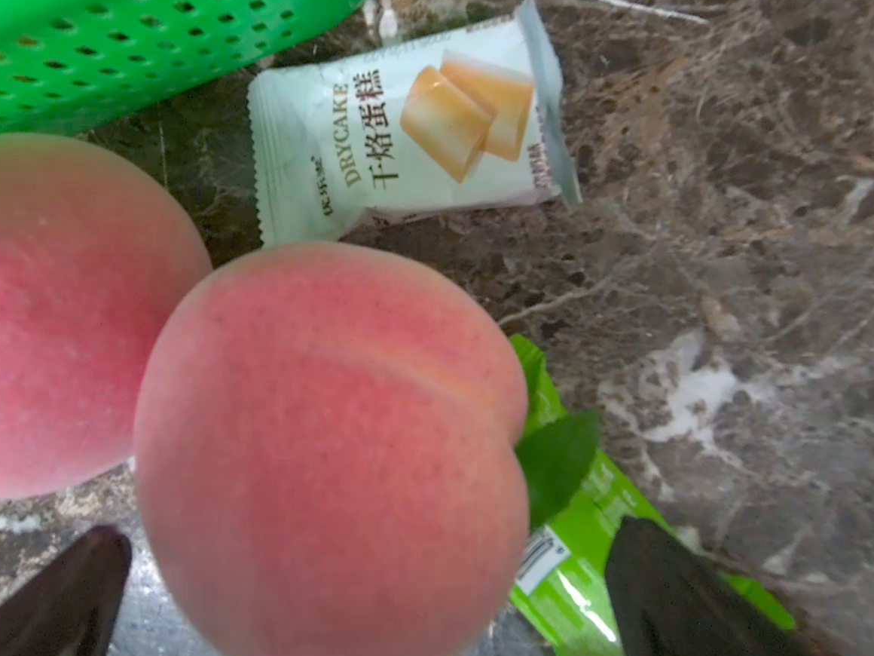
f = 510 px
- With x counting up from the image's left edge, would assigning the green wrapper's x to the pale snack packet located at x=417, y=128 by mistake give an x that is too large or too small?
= too large
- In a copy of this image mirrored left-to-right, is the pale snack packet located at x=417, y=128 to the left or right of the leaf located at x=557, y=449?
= right
